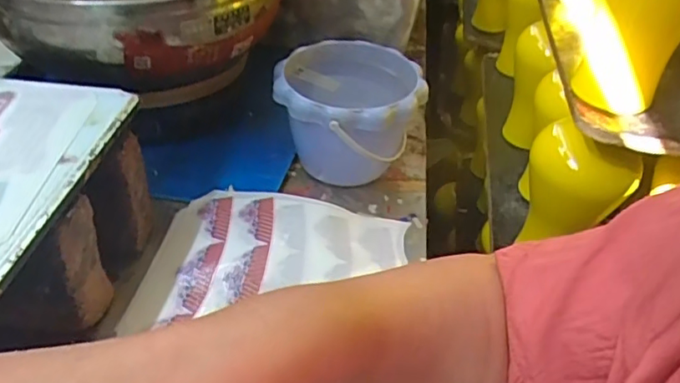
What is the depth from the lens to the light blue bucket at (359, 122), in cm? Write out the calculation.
Edges: (272, 95), (427, 95)
Physical size across the view ≈ 17.5 cm
Size in pixels = 427 − 272 = 155 px
Focal length ≈ 570 px
Depth = focal length × physical size ÷ size in pixels = 570 × 17.5 ÷ 155 = 64.4 cm
